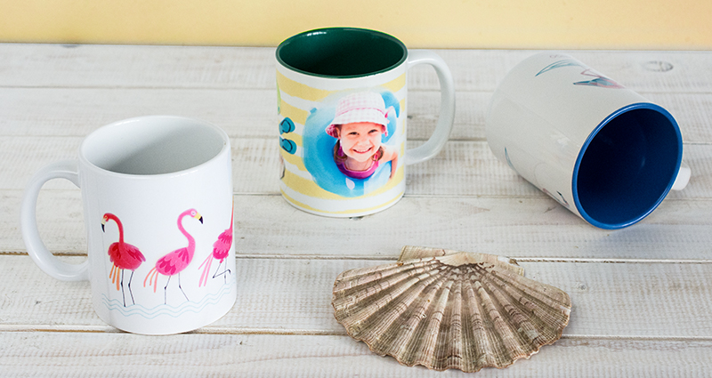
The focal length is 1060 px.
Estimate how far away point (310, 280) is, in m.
0.63
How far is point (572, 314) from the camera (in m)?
0.60
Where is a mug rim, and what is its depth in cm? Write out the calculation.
Position in the image: (152, 175)
Edge pixels: (79, 154), (229, 140)
Apparent size = sqrt((229 - 79)^2 + (154 - 140)^2) = 151 px
True size: about 7.8 cm
Distance from the camera = focal length * true size / apparent size = 1060 * 7.8 / 151 = 54.8 cm
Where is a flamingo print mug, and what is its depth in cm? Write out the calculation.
Position in the image: (149, 222)
Edge pixels: (134, 119), (165, 333)
Apparent size = sqrt((165 - 134)^2 + (333 - 119)^2) = 216 px
True size: about 11.5 cm
Distance from the camera = focal length * true size / apparent size = 1060 * 11.5 / 216 = 56.4 cm
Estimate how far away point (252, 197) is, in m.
0.71
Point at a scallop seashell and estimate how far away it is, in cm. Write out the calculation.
Position in the image: (449, 310)
Edge pixels: (332, 301), (567, 317)
Apparent size = sqrt((567 - 332)^2 + (317 - 301)^2) = 236 px
True size: about 13.1 cm
Distance from the camera = focal length * true size / apparent size = 1060 * 13.1 / 236 = 58.8 cm
